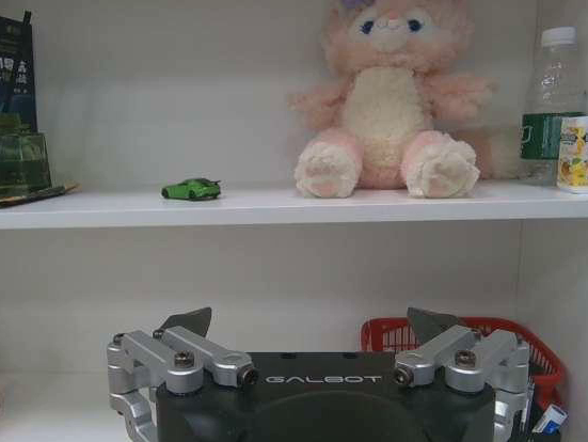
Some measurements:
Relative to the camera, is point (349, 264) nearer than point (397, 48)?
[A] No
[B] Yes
[A]
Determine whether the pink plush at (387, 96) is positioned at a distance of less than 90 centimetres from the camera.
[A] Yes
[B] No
[A]
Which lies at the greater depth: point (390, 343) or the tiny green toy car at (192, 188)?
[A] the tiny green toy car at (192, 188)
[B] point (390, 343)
[B]
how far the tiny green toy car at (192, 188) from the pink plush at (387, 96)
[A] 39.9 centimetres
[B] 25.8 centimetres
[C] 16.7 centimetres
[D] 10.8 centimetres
[B]
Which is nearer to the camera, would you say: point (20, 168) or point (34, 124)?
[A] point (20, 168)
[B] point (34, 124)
[A]
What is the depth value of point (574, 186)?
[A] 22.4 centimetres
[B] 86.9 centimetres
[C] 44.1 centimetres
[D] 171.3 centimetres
[C]
